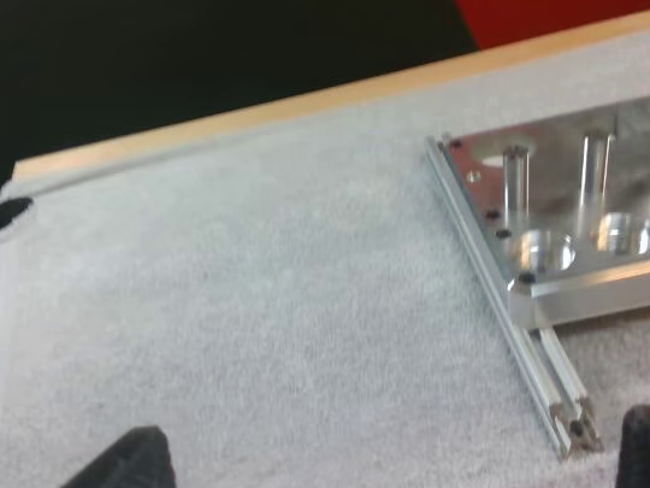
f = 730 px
How much further from the camera does pixel (256,16) appear to be than pixel (352,415) in meters? Roughly is fine.
Answer:
0.57
quick check: pixel (271,5) or pixel (232,158) closer to cam?
Answer:
pixel (232,158)
What's the 3D distance pixel (308,442) to pixel (352,415) in meters? Roughly is fine.
Answer:
0.03
Taking depth into account, what's the distance between pixel (271,5) and pixel (55,290) in meters? Roughly is fine.
Answer:
0.57
